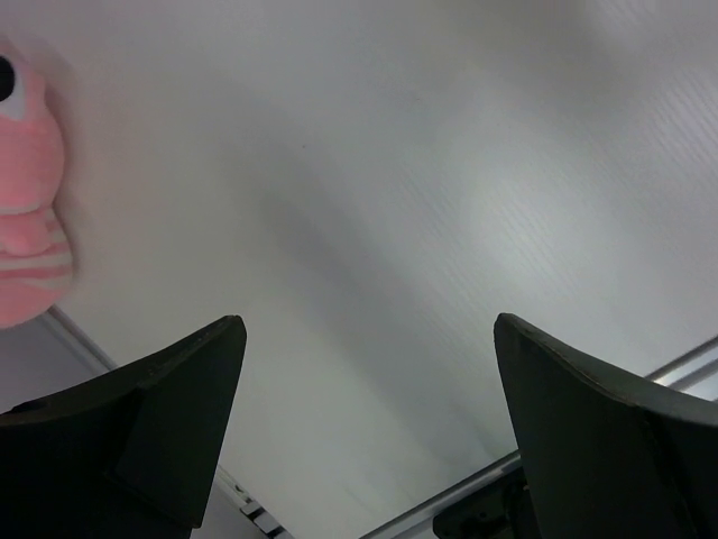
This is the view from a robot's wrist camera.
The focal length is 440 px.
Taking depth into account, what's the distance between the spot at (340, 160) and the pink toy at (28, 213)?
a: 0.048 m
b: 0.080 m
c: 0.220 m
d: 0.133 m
c: 0.220 m
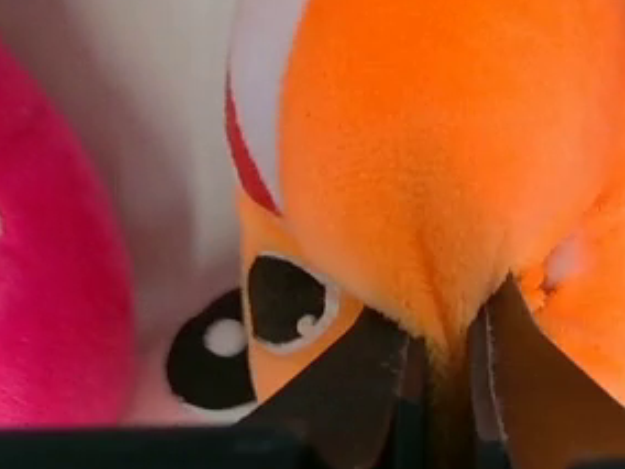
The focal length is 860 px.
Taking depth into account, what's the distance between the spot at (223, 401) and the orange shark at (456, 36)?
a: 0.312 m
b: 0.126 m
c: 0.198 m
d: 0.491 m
b: 0.126 m
